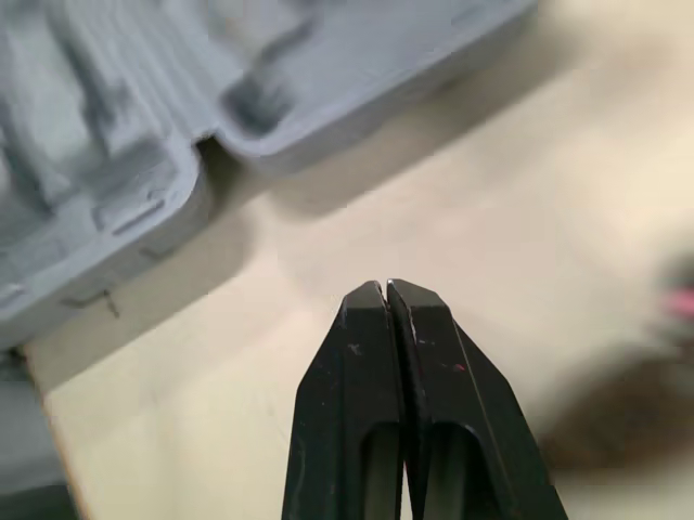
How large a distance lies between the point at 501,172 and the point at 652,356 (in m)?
0.06

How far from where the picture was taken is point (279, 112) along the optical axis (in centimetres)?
13.6

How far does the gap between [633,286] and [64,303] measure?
15.4 cm

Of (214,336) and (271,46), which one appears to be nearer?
(214,336)

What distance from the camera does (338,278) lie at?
0.12 m

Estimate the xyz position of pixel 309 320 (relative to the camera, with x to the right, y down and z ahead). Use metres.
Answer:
(-0.011, 0.018, 0.121)

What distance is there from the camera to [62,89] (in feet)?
0.46

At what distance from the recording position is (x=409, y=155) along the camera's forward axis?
0.13 meters

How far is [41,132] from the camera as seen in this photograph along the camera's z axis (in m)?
0.14

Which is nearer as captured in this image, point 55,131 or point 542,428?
point 542,428

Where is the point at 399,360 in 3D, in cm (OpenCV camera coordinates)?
(0.9, 1.7, 7.1)

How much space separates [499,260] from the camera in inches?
4.79

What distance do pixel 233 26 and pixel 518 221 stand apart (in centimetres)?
11.5

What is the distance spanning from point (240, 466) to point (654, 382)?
10.7cm

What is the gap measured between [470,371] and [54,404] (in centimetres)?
11.7

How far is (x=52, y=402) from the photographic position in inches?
4.69

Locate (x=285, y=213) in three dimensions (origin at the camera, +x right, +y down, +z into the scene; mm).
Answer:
(-19, -13, 131)

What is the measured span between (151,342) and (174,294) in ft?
0.05

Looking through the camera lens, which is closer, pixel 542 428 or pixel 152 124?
pixel 542 428

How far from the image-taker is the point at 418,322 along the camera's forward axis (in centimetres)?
7.3

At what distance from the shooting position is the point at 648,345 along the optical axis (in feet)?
0.36
